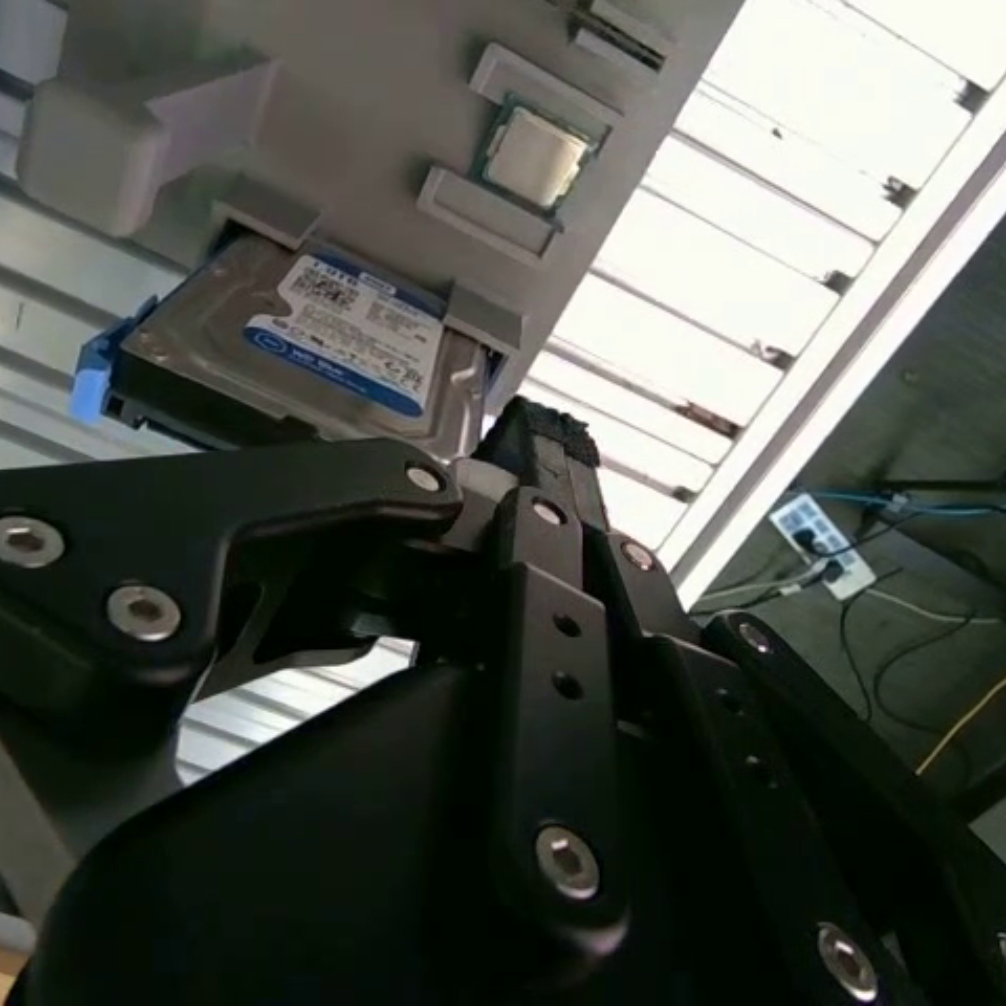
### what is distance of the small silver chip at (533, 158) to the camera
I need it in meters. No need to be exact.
approx. 0.31 m

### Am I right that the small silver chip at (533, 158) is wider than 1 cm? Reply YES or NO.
YES

